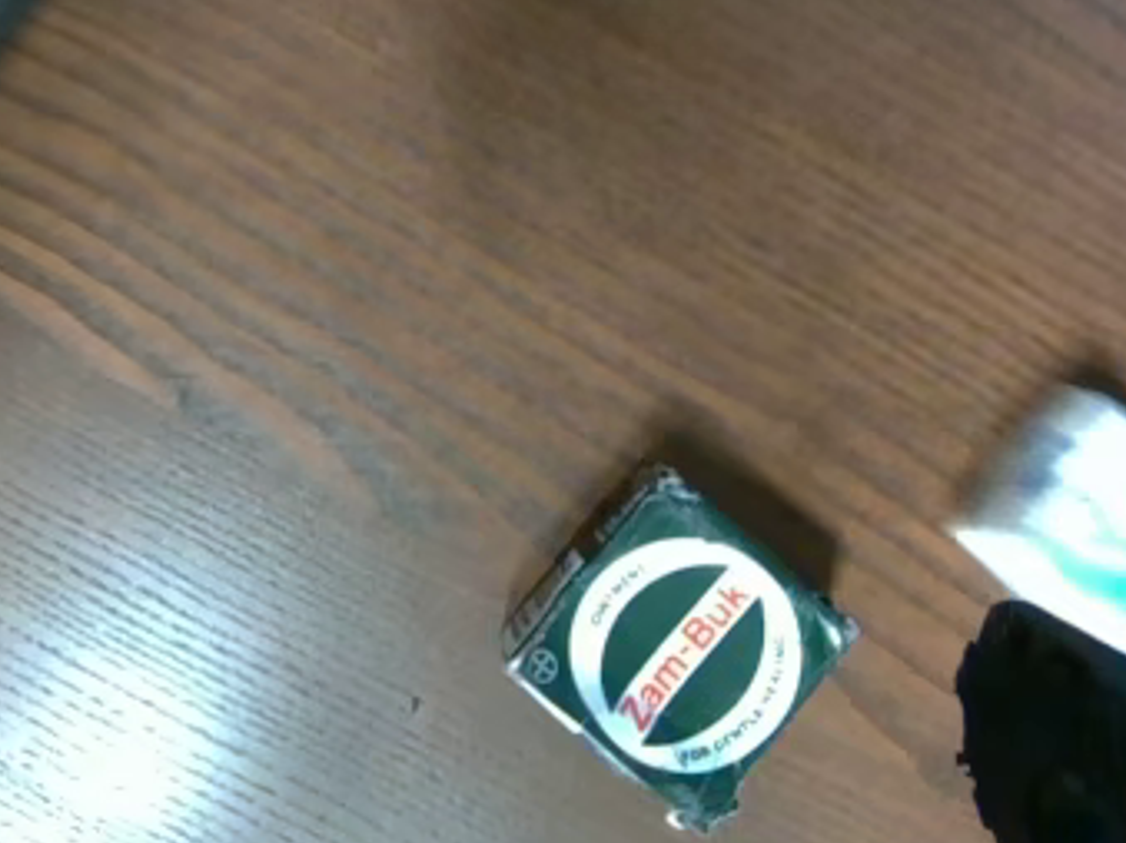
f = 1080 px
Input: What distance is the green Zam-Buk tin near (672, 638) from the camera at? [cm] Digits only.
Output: 26.1
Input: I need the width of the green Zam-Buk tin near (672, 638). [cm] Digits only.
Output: 6.6
